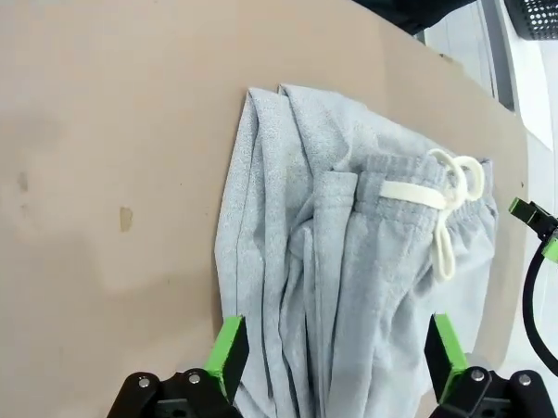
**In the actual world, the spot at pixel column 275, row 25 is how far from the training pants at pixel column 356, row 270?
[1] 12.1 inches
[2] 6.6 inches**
2

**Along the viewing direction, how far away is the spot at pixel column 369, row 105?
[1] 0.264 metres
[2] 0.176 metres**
1

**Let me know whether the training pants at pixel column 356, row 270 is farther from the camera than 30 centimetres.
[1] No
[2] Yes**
1

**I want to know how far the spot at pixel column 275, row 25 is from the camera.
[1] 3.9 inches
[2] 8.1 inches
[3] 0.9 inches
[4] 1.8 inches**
2

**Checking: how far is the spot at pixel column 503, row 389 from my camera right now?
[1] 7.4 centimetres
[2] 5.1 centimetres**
1

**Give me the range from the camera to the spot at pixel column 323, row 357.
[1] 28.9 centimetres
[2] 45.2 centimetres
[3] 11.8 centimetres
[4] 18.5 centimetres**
4

